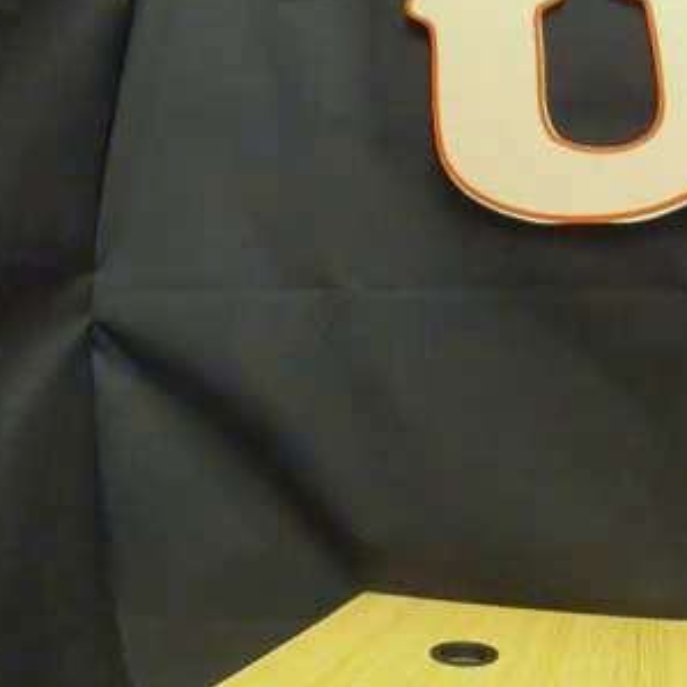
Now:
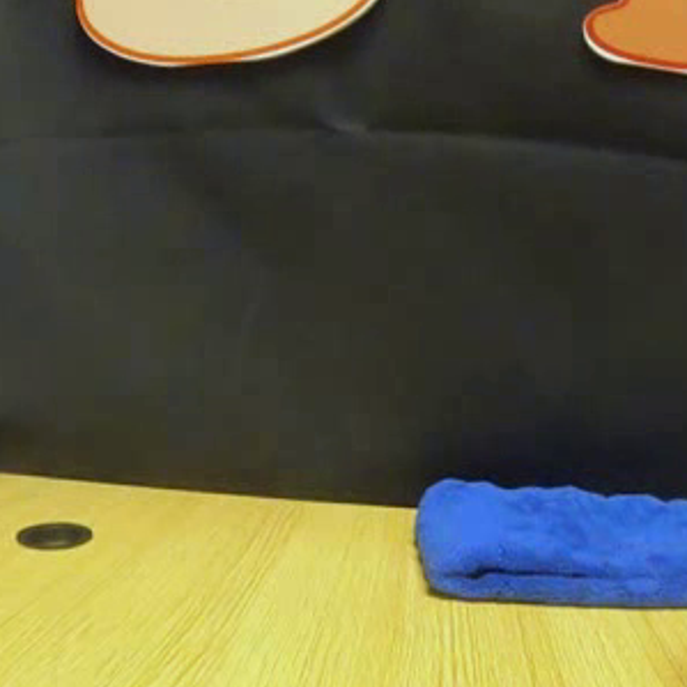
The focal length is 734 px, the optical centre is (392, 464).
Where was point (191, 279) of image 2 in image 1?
[580, 421]
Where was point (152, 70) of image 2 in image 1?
[526, 225]
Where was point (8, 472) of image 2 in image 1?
[376, 591]
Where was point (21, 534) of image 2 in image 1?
[433, 651]
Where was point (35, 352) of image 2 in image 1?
[423, 482]
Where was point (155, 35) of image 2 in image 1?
[526, 191]
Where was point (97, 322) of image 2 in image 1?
[488, 458]
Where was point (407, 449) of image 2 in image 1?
out of view
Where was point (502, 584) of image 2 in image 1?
out of view
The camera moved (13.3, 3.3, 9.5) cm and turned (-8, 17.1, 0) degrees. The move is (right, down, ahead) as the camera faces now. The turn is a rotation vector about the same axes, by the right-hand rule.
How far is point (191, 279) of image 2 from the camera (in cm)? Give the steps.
In image 1: (580, 421)
Lens distortion: too large to triangulate
Estimated depth ≈ 55.3 cm
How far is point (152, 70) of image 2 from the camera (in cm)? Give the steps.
In image 1: (526, 225)
Lens distortion: too large to triangulate
Estimated depth ≈ 48.4 cm
